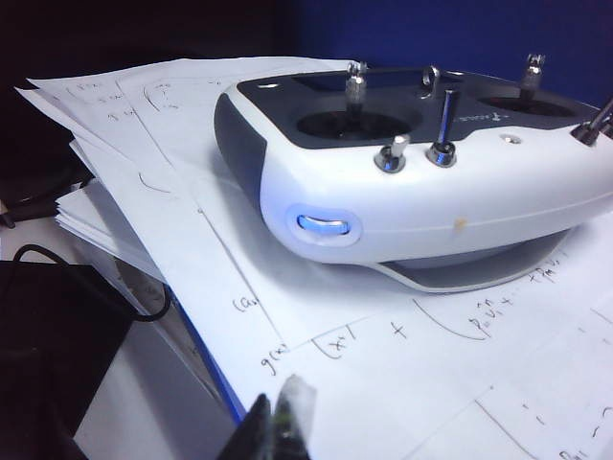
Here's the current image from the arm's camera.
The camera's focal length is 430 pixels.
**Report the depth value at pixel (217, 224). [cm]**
18.9 cm

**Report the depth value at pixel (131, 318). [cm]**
29.1 cm

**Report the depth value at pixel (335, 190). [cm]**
13.7 cm

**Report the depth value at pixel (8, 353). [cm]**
25.7 cm

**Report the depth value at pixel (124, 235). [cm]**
22.7 cm

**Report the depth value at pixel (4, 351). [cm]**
25.9 cm

